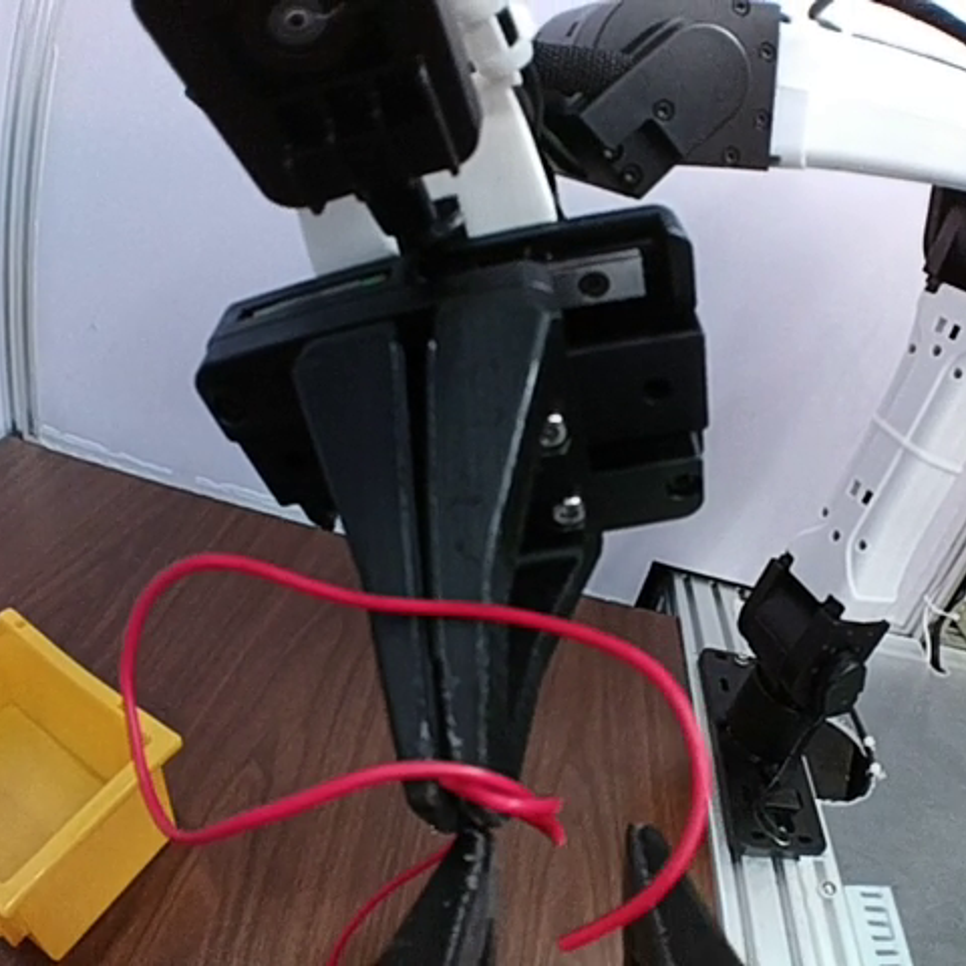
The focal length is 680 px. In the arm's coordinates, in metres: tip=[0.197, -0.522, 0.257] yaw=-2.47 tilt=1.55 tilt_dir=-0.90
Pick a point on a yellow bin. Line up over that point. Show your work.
Yellow bin: at (15, 775)
Going straight down, the gripper lands: below the picture
Offset right in the picture ≈ -0.257 m
Offset up in the picture ≈ 0.117 m
Picture right, in the arm's axes = (cos(yaw), sin(yaw)) = (cos(-2.47), sin(-2.47)) = (-0.783, -0.622)
Picture up, in the arm's axes = (-sin(yaw), cos(yaw)) = (0.622, -0.783)
Move = offset right × picture right + offset up × picture up = -0.257 × (-0.783, -0.622) + 0.117 × (0.622, -0.783) = (0.274, 0.068) m
Goal = tip + move = (0.197, -0.522) + (0.274, 0.068) = (0.471, -0.454) m
Distance to move = √(0.274² + 0.068²) = 0.282 m
Lined up before the move (within 0.02 m)? 0.282 ≥ 0.02, so no
